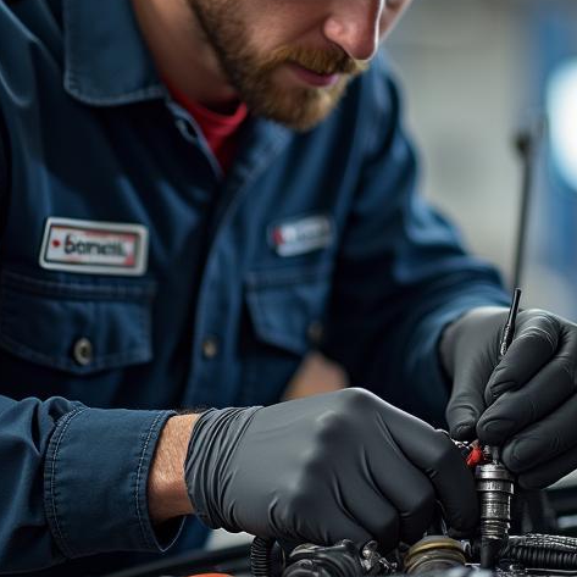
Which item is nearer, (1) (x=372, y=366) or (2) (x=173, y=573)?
(2) (x=173, y=573)

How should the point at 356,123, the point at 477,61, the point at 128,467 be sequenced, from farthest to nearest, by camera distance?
the point at 477,61 > the point at 356,123 > the point at 128,467

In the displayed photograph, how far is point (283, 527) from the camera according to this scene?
3.39 ft

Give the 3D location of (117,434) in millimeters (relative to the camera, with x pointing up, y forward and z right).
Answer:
(-121, 1099, -141)

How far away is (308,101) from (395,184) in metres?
0.34

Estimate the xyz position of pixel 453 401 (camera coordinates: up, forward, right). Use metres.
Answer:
(-0.11, 1.30, 0.16)

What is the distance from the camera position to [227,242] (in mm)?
1558

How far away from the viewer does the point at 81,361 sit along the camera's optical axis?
1.41 meters

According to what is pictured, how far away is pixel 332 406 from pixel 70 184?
0.50 meters

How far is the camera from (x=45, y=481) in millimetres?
1089

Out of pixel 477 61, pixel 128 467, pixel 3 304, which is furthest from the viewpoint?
pixel 477 61

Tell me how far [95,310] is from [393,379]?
42cm

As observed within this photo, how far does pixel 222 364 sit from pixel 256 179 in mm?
228

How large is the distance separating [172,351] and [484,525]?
55cm

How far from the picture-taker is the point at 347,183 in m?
1.73

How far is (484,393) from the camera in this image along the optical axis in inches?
49.0

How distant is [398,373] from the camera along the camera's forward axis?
1661mm

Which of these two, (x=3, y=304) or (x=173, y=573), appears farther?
(x=3, y=304)

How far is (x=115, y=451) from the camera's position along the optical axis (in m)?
1.09

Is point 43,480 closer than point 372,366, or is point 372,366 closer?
point 43,480

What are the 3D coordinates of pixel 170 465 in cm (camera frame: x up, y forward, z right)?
(-15, 111, -10)

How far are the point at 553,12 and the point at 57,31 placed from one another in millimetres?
9553

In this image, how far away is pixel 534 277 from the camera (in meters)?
10.1
